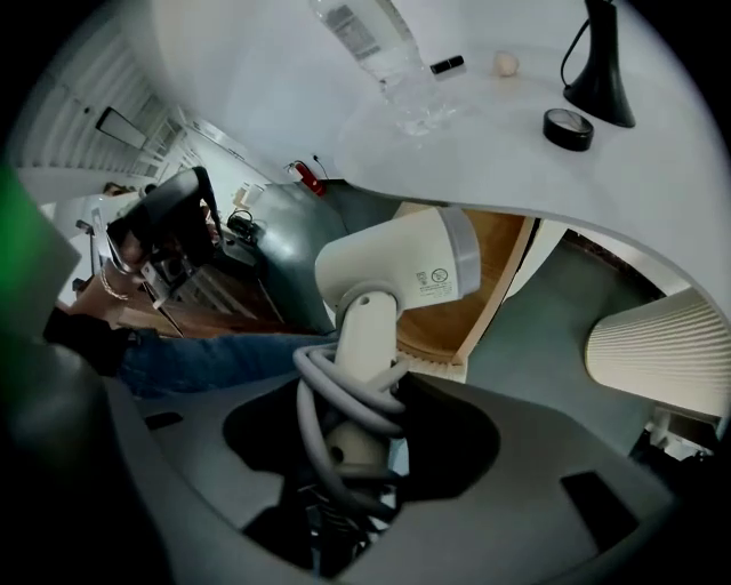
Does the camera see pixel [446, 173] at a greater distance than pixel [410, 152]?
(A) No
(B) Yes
A
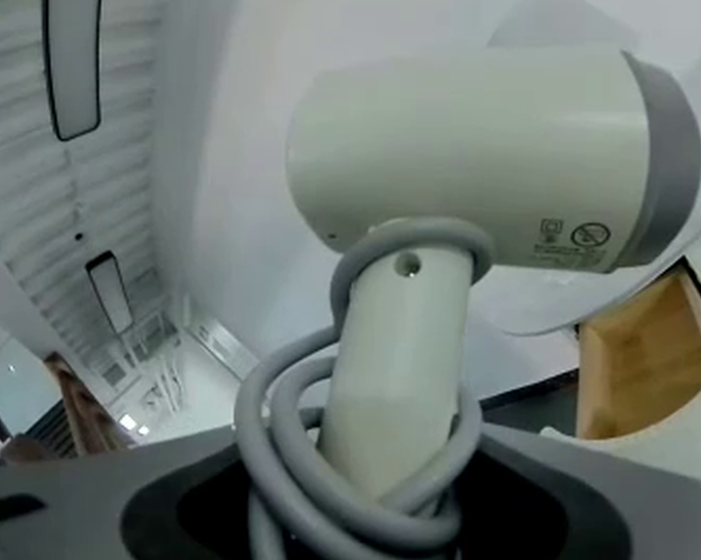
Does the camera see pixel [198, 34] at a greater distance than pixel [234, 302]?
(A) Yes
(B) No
B
